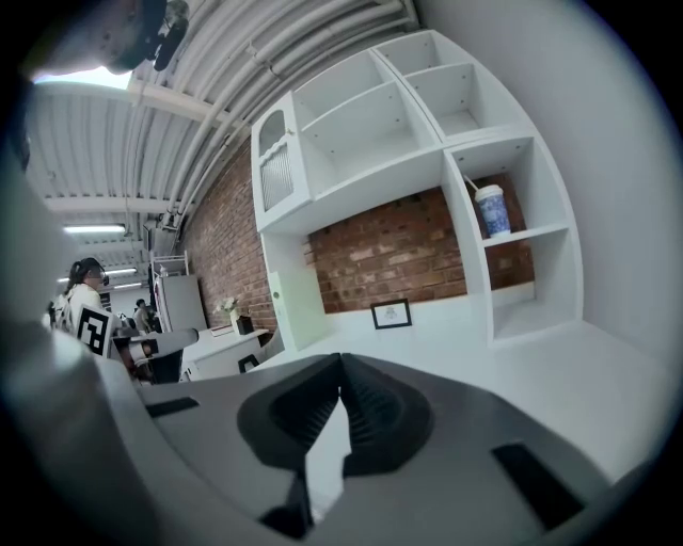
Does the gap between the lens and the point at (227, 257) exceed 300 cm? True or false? false
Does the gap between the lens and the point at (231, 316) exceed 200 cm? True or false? false
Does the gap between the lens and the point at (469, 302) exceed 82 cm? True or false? false
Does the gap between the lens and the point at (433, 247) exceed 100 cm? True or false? false
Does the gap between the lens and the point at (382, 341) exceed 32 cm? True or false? true
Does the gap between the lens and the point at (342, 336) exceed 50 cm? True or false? true
